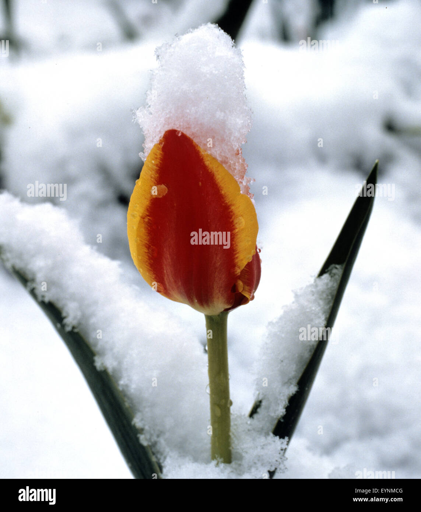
The width of the tulip stem seen at column 219, row 387 is six millimetres.
The real width of the tulip seen at column 196, row 250 is roughly thirty-six millimetres.
The tulip stem seen at column 219, row 387 appears at a camera distance of two hundred fifteen millimetres.
In camera coordinates, the green leaf seen at column 336, row 257 has a depth of two hundred forty-eight millimetres.
